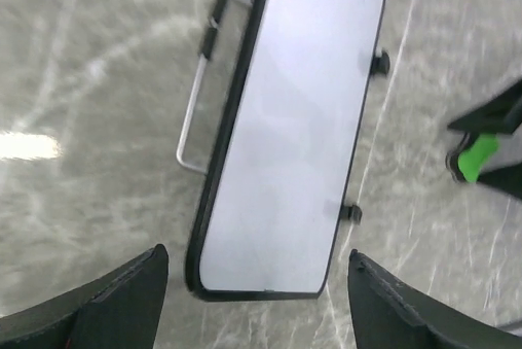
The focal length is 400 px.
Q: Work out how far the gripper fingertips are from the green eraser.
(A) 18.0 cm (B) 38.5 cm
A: (B) 38.5 cm
